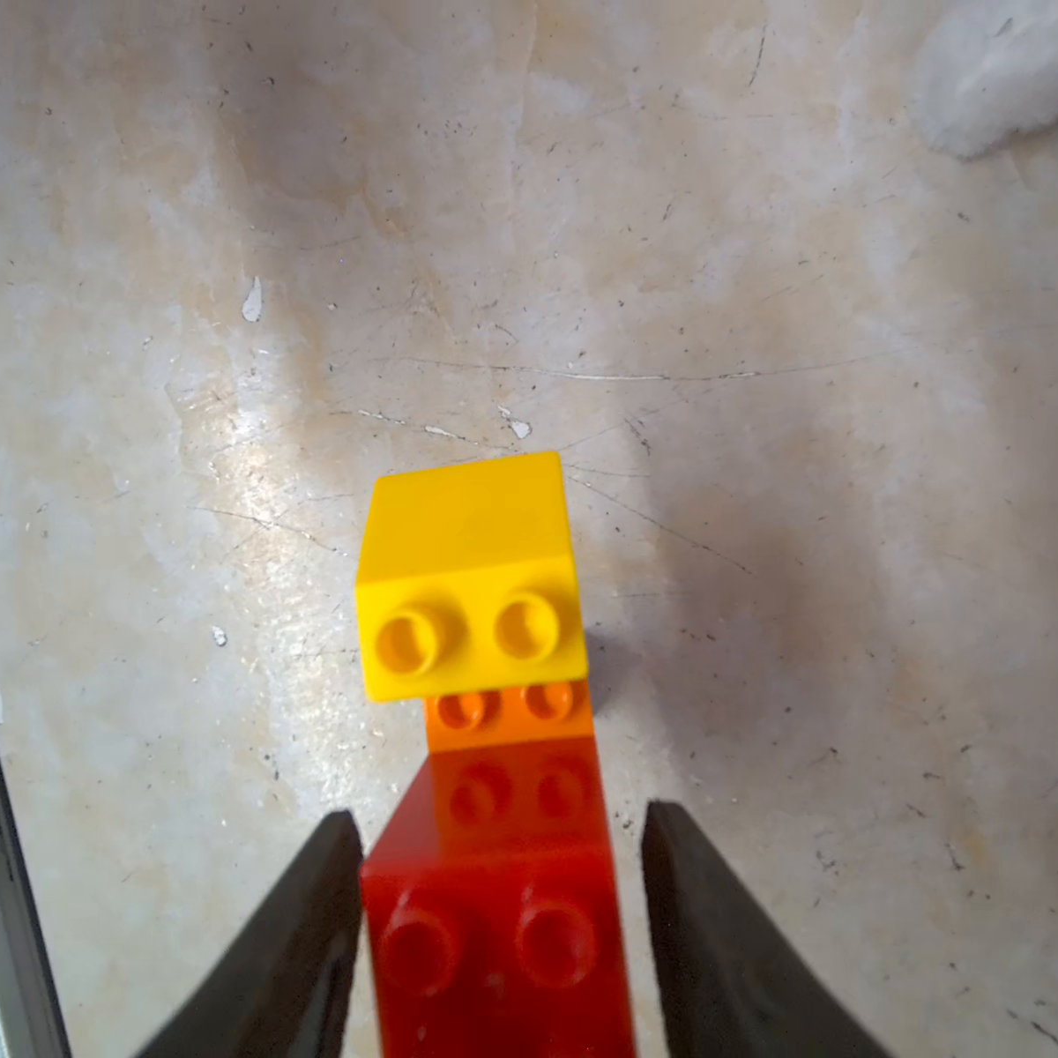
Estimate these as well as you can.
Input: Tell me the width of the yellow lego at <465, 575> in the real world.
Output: 30mm
